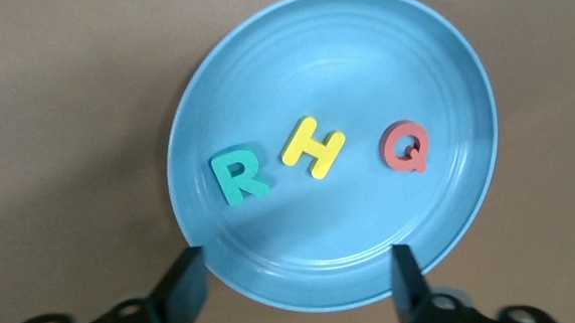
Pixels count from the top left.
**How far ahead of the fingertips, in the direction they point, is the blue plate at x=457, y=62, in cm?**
Roughly 8.1 centimetres ahead of the tips.

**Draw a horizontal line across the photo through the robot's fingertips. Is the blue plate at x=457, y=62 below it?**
Nope.

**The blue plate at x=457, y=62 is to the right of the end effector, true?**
Yep.

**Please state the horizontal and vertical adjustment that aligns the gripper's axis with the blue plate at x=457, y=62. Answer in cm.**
You'd move 9.3 centimetres right and 8.2 centimetres up.

